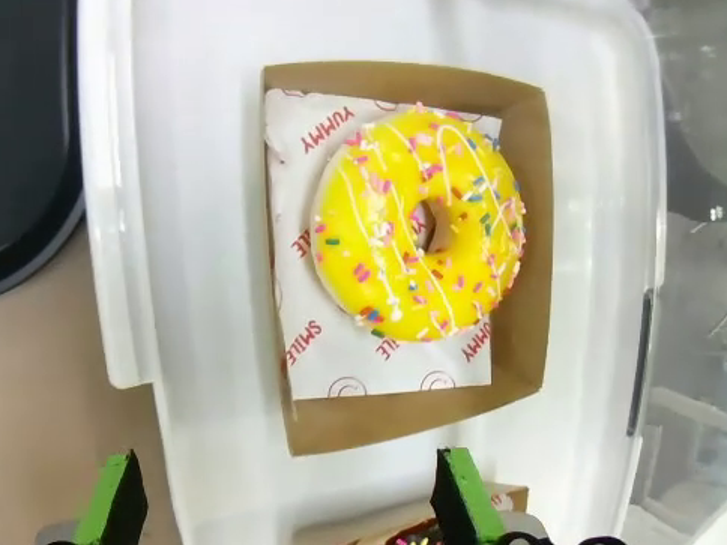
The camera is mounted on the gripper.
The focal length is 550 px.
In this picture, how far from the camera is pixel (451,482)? 11.7 cm
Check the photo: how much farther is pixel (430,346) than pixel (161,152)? 3.0 cm
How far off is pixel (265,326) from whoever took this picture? 21.2 cm
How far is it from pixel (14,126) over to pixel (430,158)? 16.3 cm
